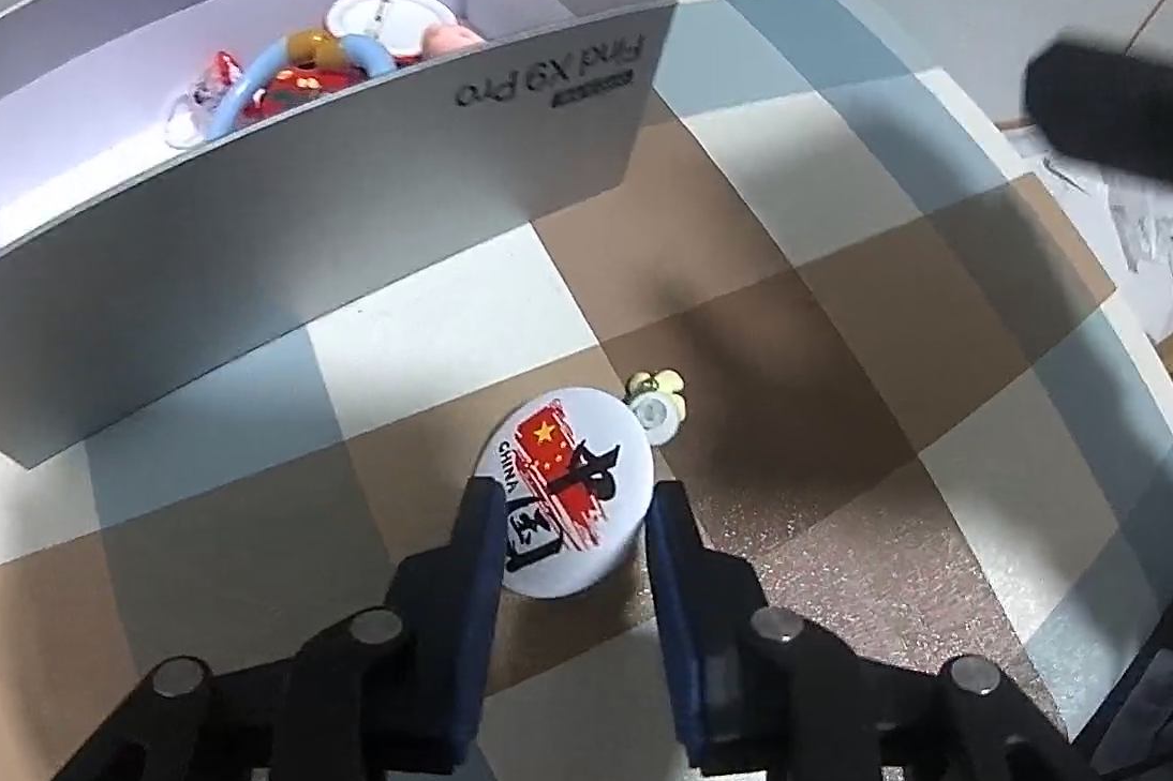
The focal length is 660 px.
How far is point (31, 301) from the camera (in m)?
0.088
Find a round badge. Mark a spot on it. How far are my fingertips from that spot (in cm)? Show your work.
Where the fingertips would meet: at (570, 512), depth ~ 13.1 cm
Round badge: at (569, 459), depth ~ 11.9 cm
Forward = object depth - fingertip depth = 11.9 - 13.1 = -1.2 cm
Right of the fingertips ~ 0.0 cm
Down from the fingertips ~ -1.3 cm
Distance = sqrt(forward**2 + right**2 + down**2) = sqrt((-1.2)**2 + 0.0**2 + (-1.3)**2) = 1.8 cm
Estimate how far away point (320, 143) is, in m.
0.108
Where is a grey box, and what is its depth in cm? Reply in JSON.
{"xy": [63, 270], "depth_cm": 8.9}
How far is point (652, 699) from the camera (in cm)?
12.0
